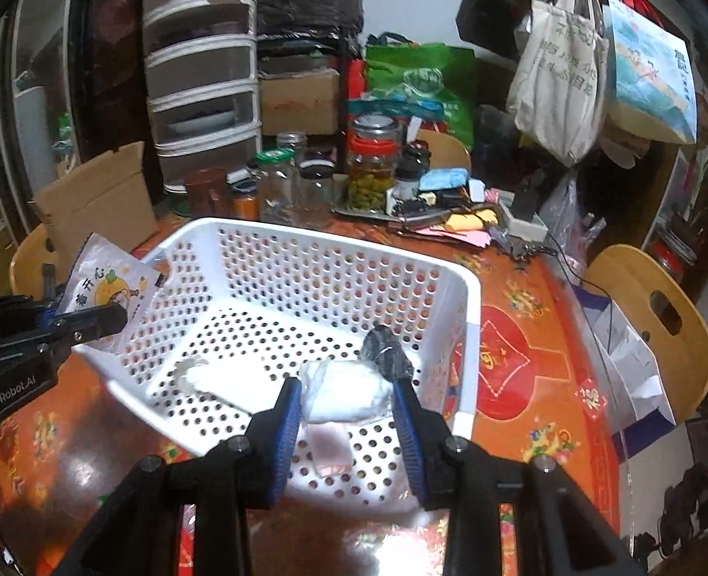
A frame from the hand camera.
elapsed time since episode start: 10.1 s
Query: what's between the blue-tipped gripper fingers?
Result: a shiny silvery-white packet
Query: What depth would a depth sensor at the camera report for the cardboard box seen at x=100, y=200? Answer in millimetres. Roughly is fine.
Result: 373 millimeters
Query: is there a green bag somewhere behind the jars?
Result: yes, there's a green bag at the back of the table.
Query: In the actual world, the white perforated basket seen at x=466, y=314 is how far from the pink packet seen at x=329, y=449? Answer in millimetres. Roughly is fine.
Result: 150 millimeters
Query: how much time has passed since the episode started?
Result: 10.1 seconds
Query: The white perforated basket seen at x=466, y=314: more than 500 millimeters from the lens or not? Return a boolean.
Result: false
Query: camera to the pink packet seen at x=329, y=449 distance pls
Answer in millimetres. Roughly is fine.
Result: 217 millimeters
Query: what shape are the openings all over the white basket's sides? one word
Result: round
